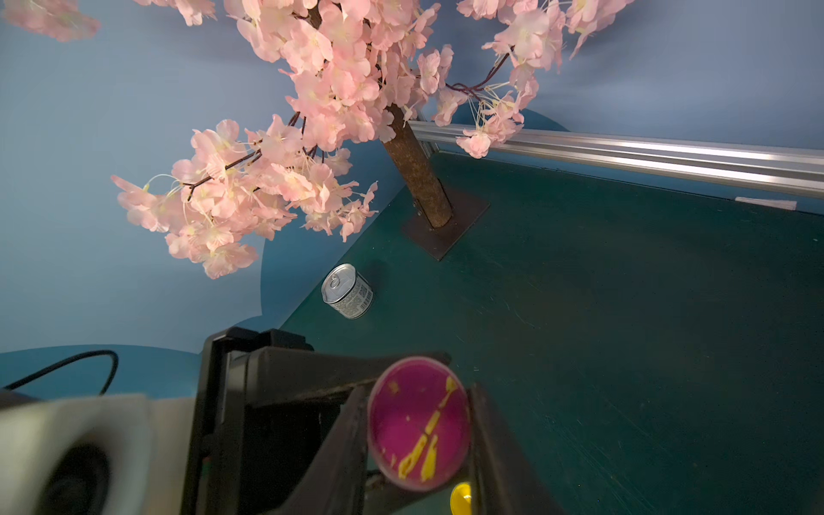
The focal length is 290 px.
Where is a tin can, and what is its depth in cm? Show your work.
Position in the image: (347, 292)
Edges: (329, 274), (365, 311)
Apparent size = sqrt((365 - 329)**2 + (311 - 274)**2) = 52 px
Actual size ~ 9.4 cm
Distance from the camera = focal length * actual size / apparent size = 290 * 9.4 / 52 = 52.4 cm
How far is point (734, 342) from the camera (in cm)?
28.3
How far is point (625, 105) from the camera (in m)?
0.40
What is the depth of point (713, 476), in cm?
24.2
